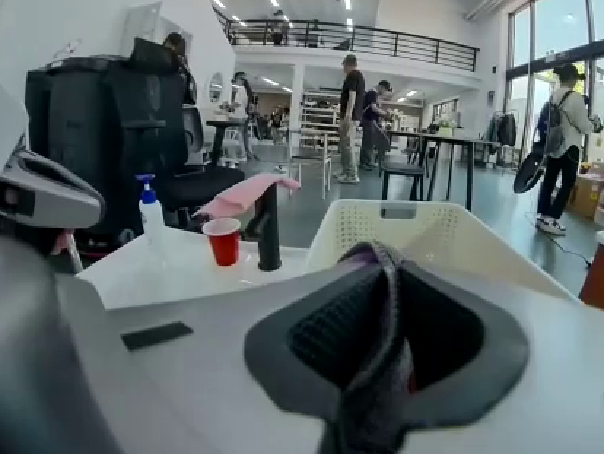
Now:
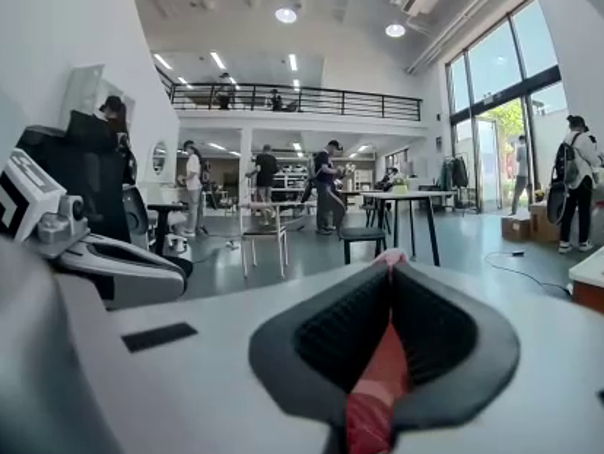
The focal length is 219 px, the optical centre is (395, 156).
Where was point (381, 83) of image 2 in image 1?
[438, 27]
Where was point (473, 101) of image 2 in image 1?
[533, 57]
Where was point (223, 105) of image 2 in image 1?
[277, 42]
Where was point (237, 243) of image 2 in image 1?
[284, 167]
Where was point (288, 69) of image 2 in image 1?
[342, 7]
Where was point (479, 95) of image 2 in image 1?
[541, 52]
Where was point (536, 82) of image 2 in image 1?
[603, 47]
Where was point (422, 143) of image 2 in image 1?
[473, 95]
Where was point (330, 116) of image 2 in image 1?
[382, 57]
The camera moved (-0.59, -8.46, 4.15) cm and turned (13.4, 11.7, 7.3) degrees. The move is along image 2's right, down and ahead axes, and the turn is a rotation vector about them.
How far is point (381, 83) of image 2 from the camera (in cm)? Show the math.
Same point in image 1: (438, 27)
Lens distortion: too large to triangulate
Depth by eye ≈ 657.5 cm
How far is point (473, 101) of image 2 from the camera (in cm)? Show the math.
Same point in image 1: (533, 57)
Lens distortion: too large to triangulate
Depth by eye ≈ 514.9 cm
